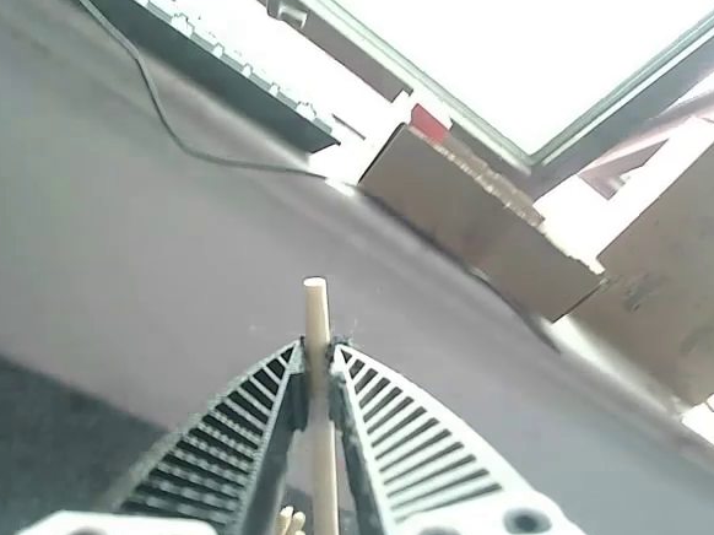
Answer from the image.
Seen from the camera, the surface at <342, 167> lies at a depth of 39.1 cm.
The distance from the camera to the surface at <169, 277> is 41.7 cm.
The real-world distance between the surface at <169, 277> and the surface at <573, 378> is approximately 32.5 cm.
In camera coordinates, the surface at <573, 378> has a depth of 44.5 cm.
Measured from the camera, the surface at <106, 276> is 41.5 cm away.
